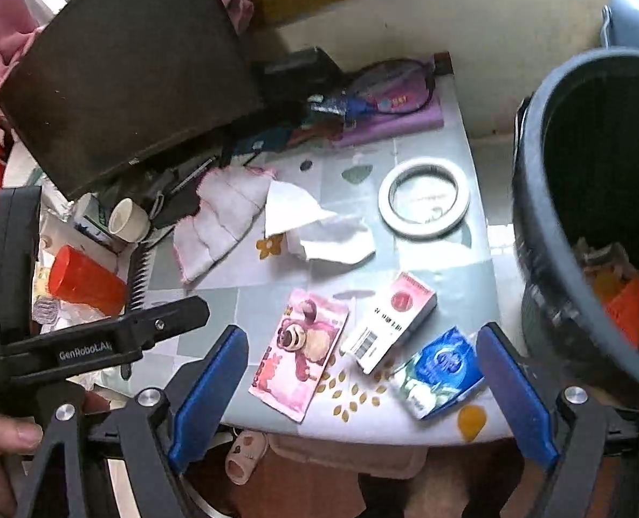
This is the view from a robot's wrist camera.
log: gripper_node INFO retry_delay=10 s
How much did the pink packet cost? Can't tell from the photo.
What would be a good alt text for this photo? A gripper with blue pads reaches over a cluttered table with packets, a small box, a roll of tape and a tissue.
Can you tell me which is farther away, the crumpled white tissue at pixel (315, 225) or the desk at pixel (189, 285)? the desk
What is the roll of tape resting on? The roll of tape is resting on the patterned tabletop.
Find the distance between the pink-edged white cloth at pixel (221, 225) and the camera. roughly 45.4 cm
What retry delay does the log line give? The log line gives a retry delay of 10 s.
